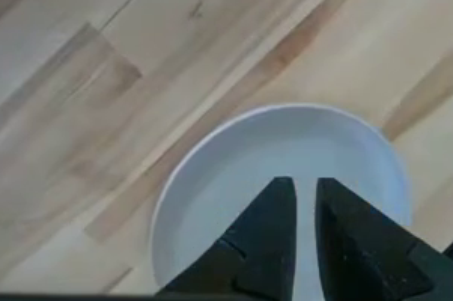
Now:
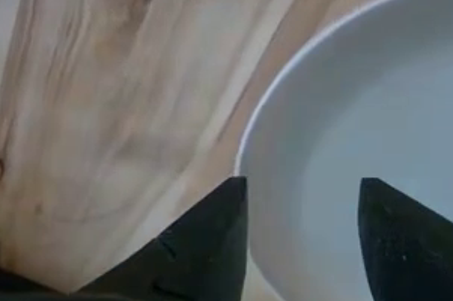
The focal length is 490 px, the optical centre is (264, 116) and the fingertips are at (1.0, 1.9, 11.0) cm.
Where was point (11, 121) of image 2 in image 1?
out of view
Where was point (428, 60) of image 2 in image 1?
[274, 148]
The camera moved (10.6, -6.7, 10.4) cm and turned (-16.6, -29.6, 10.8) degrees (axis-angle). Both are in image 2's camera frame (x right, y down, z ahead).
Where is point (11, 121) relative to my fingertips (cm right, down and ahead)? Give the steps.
Match in image 1: out of view, so can't triangulate
Depth ≈ 20.9 cm
Right of the camera = (x − centre x) × depth ÷ focal length = (11 − 264) × 20.9 ÷ 490 = -10.8 cm
Down from the camera = (y − centre y) × depth ÷ focal length = (121 − 116) × 20.9 ÷ 490 = 0.2 cm
From the fingertips = (right, down, depth) − fingertips = (-10.8, 0.2, 20.9) − (1.0, 1.9, 11.0) = (-11.8, -1.7, 9.9) cm
Between the fingers? no
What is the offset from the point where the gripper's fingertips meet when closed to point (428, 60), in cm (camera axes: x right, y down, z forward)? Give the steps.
Match in image 1: (274, 148)
Lens distortion: small
Without the rotation = (274, 148) rotated by (16.6, 29.6, -10.8) degrees = (552, -36)
Parallax in x = 552 − 428 = 124 px
Pixels from centre = 552 − 264 = 288 px
Depth = (focal length × move right − pixels from centre × move ahead) ÷ parallax = (490 × 10.6 − 288 × 10.4) ÷ 124 = (5194 − 2995.2) ÷ 124 = 2198.8 ÷ 124 = 17.7 cm
Right of the camera = (x − centre x) × depth ÷ focal length = (428 − 264) × 17.7 ÷ 490 = 5.9 cm
Down from the camera = (y − centre y) × depth ÷ focal length = (60 − 116) × 17.7 ÷ 490 = -2.0 cm
From the fingertips = (right, down, depth) − fingertips = (5.9, -2.0, 17.7) − (1.0, 1.9, 11.0) = (4.9, -3.9, 6.7) cm
Between the fingers? no
